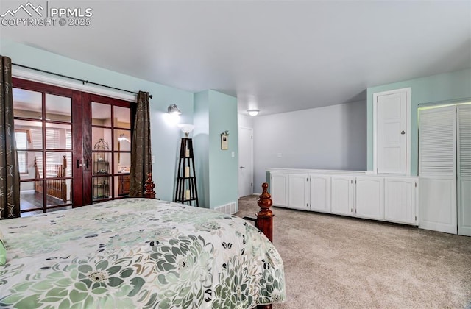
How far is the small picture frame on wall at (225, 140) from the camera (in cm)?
439.5
